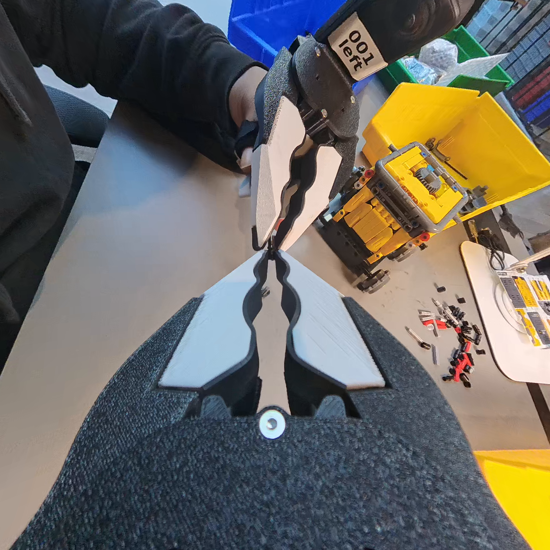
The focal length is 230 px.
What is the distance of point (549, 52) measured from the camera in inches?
125.85

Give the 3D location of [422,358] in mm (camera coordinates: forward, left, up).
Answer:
(285, -181, -103)

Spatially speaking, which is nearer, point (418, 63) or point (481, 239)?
point (481, 239)

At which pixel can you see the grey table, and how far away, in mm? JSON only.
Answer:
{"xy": [149, 238], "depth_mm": 229}

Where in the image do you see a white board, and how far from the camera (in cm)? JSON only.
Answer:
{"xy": [522, 364], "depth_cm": 33.8}

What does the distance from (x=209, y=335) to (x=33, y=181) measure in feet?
0.707

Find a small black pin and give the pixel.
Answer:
[271,246]

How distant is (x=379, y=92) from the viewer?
0.529m

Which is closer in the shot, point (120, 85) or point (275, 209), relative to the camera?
point (275, 209)

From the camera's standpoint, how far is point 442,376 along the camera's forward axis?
0.935ft

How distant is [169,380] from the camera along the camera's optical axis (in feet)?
0.211

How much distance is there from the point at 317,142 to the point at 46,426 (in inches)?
11.20

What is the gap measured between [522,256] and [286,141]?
0.587 metres

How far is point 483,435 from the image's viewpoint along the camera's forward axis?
0.891 feet

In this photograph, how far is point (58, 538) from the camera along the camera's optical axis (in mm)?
38

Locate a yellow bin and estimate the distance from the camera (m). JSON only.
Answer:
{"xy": [476, 134], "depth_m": 0.472}

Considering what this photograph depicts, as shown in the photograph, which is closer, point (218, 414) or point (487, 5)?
point (218, 414)

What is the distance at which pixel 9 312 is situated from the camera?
0.162 m

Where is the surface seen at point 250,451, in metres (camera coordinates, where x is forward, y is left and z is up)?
(0.047, 0.005, -0.036)

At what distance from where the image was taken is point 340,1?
45.7 cm

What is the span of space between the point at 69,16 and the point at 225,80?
151mm
